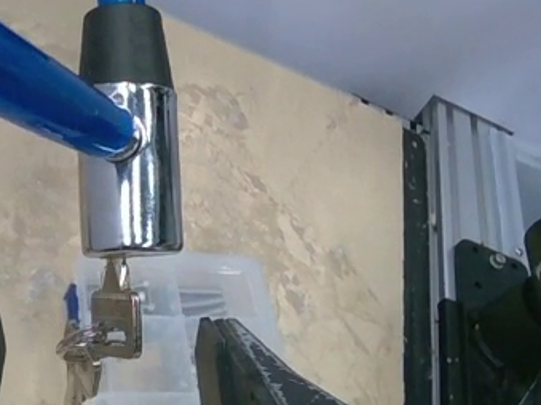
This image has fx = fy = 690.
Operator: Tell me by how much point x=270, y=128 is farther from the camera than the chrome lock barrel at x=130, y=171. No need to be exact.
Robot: 512 mm
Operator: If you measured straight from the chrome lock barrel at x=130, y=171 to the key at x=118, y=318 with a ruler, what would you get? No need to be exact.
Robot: 33 mm
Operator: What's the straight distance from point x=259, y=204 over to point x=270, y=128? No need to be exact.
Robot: 99 mm
